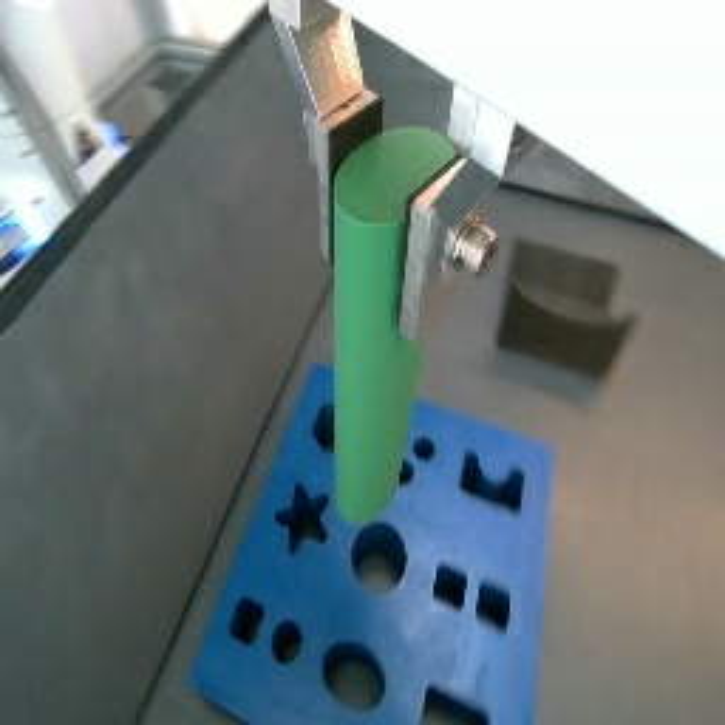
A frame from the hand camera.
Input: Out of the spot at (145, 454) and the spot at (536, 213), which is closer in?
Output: spot at (145, 454)
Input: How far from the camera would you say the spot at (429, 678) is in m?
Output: 0.304
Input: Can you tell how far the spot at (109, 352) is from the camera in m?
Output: 0.364
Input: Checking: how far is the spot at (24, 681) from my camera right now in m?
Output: 0.297
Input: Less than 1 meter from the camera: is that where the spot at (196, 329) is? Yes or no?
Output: Yes.
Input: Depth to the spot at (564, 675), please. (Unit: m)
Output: 0.346
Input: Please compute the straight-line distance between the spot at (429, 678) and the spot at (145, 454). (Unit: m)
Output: 0.260
